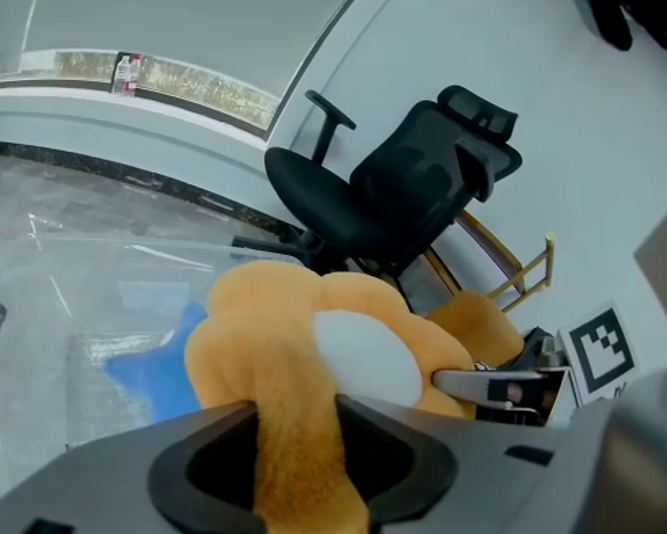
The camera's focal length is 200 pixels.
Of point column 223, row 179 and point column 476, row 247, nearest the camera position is point column 223, row 179.
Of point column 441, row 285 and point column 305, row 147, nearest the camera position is point column 441, row 285.
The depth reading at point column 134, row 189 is 68 cm.
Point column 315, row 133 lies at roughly 83 cm from the camera.
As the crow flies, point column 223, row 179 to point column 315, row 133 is 45 cm.
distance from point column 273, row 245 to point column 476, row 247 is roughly 99 cm
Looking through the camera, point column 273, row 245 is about 79 cm away.
